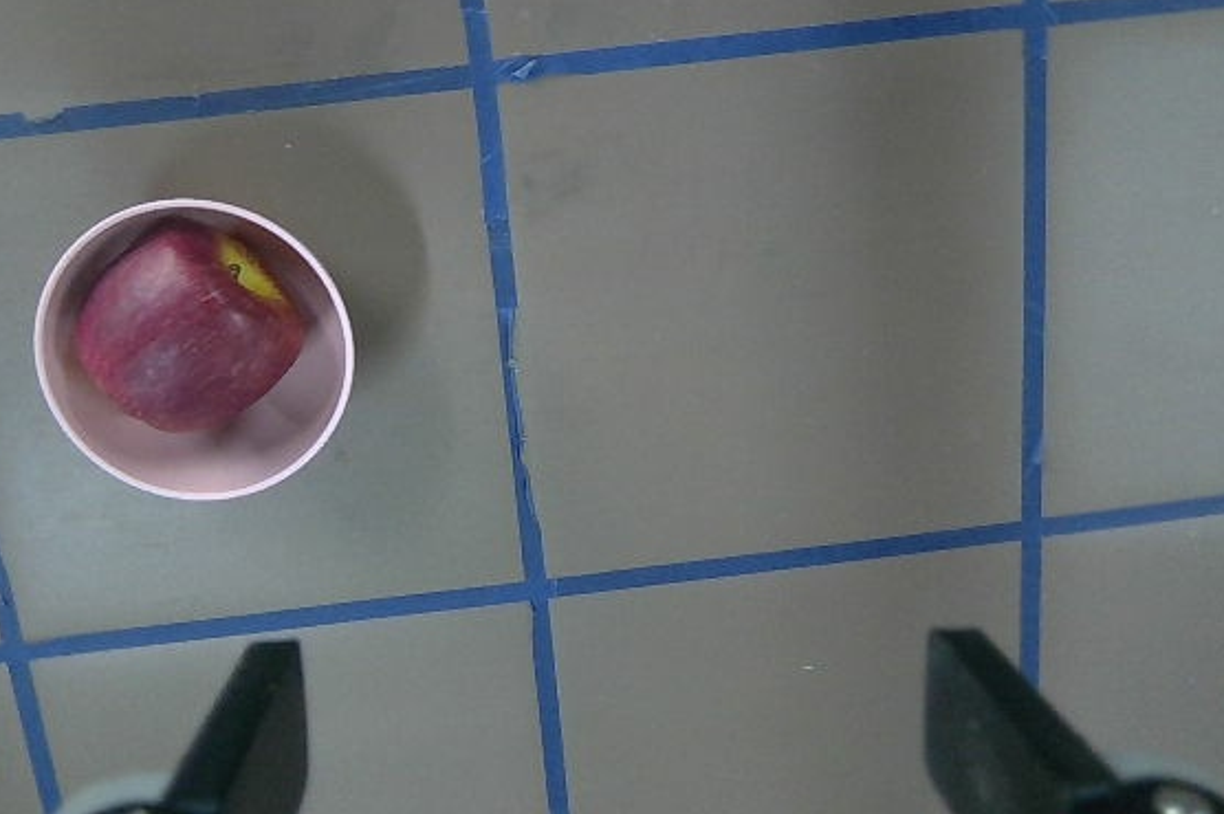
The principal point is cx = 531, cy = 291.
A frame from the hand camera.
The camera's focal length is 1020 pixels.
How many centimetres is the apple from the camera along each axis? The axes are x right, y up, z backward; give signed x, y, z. (-12.3, -1.5, -36.6)
